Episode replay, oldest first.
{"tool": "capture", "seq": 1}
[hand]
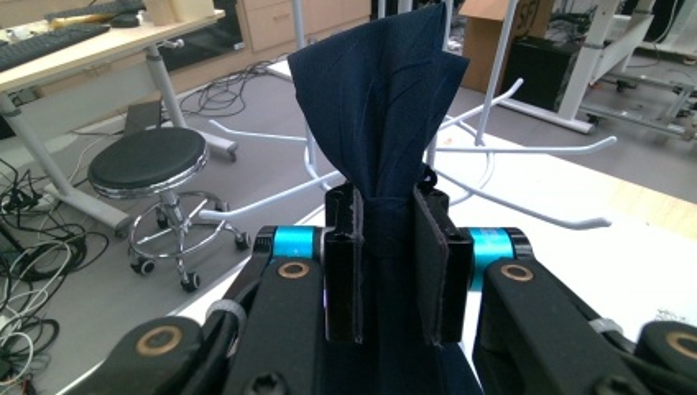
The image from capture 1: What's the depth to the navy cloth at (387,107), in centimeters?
8.6 cm
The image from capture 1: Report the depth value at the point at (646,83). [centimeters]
200.1 cm
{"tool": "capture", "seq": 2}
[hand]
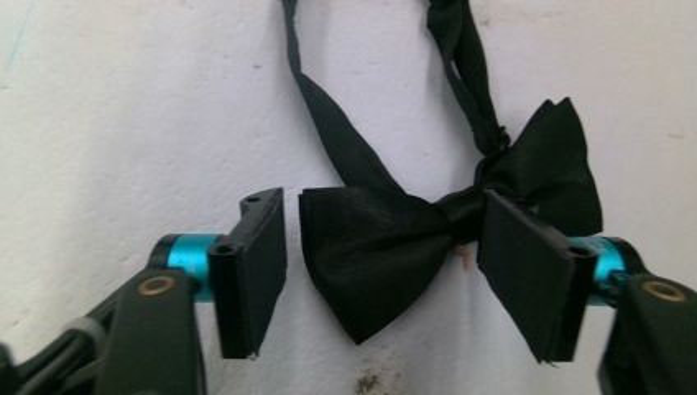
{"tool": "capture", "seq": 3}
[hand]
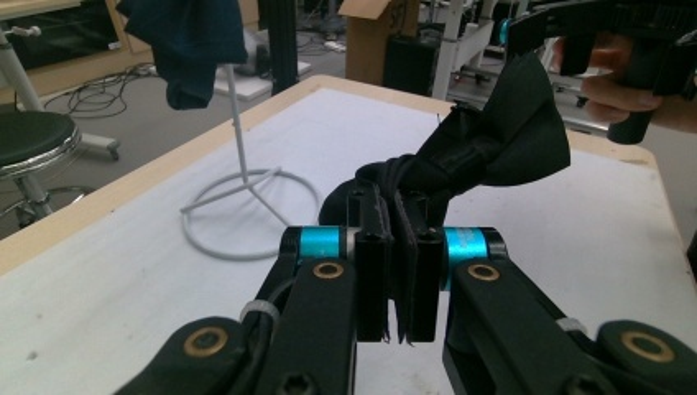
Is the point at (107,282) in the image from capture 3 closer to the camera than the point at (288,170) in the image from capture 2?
Nope
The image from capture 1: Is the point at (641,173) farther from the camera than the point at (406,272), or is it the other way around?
The point at (641,173)
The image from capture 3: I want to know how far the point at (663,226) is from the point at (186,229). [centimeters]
48.2 cm
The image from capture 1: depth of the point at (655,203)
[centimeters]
47.1 cm
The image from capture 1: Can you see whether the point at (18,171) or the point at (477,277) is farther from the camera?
The point at (18,171)
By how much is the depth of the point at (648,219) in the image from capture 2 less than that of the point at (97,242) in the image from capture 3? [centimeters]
18.9 cm
